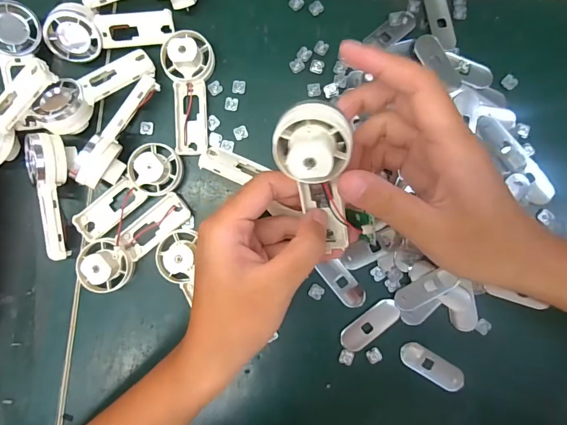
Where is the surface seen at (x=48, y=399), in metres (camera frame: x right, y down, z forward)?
(-0.180, 0.142, 0.293)

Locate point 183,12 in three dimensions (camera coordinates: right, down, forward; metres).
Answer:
(-0.080, -0.160, 0.288)

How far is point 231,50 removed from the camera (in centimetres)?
29.5

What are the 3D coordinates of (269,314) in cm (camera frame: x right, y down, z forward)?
(-0.8, 5.4, 21.0)

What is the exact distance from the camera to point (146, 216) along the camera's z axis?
292 millimetres

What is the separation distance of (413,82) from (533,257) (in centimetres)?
10.8

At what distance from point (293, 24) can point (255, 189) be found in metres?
0.16

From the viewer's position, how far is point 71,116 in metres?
0.27

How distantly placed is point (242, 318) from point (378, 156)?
136 millimetres

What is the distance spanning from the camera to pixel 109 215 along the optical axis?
0.29 m

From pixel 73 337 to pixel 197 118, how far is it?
19.7cm

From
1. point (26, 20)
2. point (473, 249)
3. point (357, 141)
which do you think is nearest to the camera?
point (473, 249)

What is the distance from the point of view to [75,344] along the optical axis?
29.8 cm

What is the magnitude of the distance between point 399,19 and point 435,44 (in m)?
0.03

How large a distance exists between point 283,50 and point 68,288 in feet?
0.83

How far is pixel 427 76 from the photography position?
0.594 ft

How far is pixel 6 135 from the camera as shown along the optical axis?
0.857ft

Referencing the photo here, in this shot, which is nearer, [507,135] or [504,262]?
[504,262]

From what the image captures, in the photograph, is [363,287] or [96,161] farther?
[363,287]

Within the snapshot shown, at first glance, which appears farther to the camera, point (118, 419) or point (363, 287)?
point (363, 287)

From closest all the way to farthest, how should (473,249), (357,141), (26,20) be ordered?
(473,249), (357,141), (26,20)

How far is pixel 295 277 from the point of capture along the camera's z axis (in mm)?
214

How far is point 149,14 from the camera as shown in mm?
271
